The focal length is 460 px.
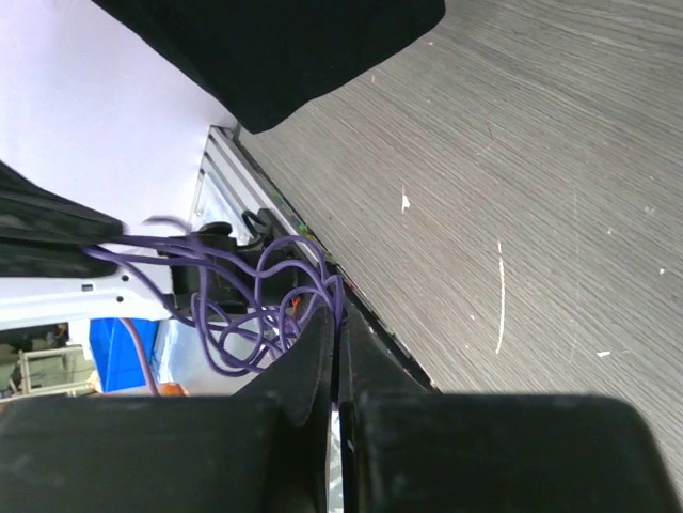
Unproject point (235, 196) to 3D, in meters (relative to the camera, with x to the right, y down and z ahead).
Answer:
(-0.148, -0.084, 0.649)

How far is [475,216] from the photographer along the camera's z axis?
340mm

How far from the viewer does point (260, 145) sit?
594mm

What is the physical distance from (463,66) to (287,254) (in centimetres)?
27.3

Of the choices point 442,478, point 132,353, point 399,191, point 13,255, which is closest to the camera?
point 442,478

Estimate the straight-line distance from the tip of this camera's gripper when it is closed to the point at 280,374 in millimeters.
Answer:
60

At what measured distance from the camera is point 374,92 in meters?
0.42

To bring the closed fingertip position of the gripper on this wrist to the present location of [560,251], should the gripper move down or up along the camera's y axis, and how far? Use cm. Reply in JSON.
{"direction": "up", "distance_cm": 2.3}

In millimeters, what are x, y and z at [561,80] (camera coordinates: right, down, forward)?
(138, -110, 287)

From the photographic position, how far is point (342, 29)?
27.2cm

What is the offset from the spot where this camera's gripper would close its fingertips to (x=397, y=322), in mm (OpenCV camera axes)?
(51, 38, 256)

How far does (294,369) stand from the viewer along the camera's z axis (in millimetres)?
93

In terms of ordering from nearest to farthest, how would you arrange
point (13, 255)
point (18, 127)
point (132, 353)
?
point (13, 255)
point (18, 127)
point (132, 353)

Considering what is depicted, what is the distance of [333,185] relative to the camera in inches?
18.70

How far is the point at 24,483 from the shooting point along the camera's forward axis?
0.100 feet

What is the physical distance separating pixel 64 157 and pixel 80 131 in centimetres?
4.2

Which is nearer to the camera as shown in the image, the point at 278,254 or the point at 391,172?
the point at 391,172

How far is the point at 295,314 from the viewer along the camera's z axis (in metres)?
0.51

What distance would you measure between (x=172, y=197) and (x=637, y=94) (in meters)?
0.66

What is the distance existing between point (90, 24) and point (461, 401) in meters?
0.67

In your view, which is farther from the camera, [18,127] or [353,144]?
[18,127]

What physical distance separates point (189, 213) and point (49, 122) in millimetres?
245

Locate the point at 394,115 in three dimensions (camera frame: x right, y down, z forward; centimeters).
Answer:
(4.6, -12.2, 40.4)

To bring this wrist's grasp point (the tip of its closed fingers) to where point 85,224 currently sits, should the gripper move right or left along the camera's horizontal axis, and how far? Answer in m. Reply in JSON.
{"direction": "left", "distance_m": 0.061}

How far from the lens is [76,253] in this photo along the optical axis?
114 mm

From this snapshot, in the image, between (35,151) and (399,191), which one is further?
(35,151)

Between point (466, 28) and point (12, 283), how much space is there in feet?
1.30
